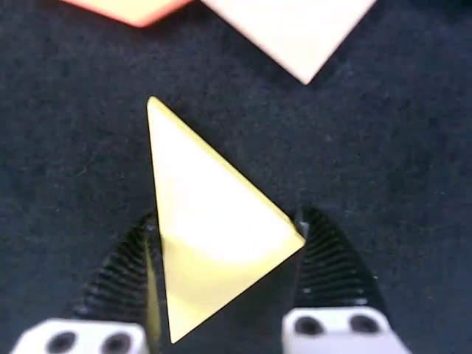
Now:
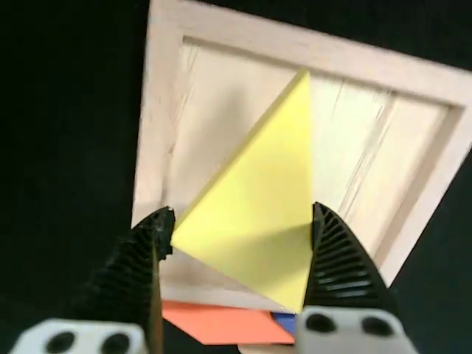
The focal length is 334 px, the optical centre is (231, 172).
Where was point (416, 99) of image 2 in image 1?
out of view
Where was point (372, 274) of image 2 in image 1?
on the gripper
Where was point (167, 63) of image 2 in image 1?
out of view
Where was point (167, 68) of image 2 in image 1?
out of view
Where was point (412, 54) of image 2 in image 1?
out of view
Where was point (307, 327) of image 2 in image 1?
on the gripper
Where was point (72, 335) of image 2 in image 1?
on the gripper
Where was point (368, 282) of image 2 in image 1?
on the gripper
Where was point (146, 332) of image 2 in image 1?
on the gripper
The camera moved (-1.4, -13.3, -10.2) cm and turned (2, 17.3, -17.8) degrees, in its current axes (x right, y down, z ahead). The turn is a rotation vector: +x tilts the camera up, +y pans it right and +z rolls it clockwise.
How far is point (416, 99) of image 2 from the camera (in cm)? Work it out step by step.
Match in image 1: out of view, so can't triangulate
Depth by eye ~ 13.2 cm
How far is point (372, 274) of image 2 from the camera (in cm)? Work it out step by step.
Match in image 1: it moves with the camera, so can't triangulate
Depth by eye ~ 8.9 cm
